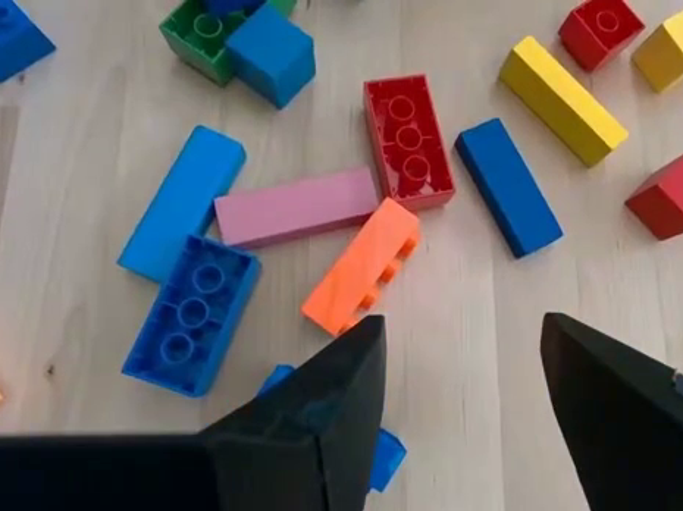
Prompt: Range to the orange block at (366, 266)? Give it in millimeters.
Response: 207 millimeters

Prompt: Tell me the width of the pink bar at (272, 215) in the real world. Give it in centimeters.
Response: 2.5 centimeters

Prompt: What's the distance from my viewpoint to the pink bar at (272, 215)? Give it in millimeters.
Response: 223 millimeters

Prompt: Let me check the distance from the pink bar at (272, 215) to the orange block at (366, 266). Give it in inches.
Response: 2.1 inches

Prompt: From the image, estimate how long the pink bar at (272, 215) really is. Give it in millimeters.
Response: 74 millimeters

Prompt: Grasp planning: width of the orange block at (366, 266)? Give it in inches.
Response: 0.8 inches

